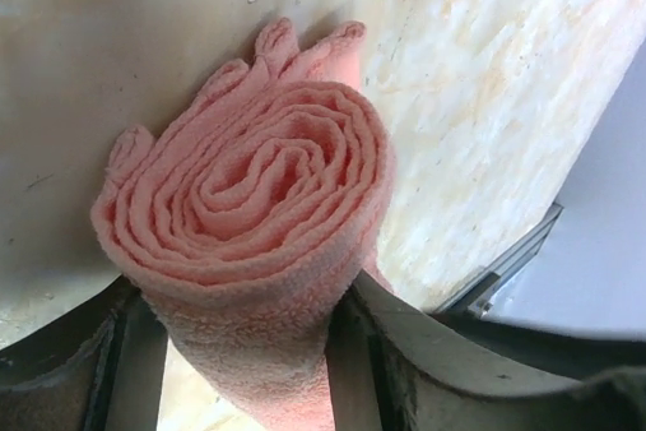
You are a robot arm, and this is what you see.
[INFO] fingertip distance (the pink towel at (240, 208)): 3.9 centimeters
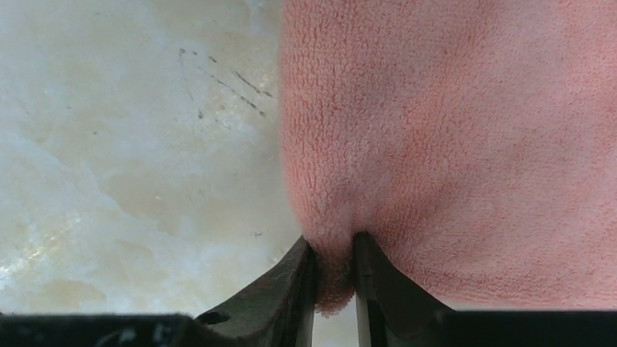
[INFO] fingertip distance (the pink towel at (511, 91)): 7.9 centimeters
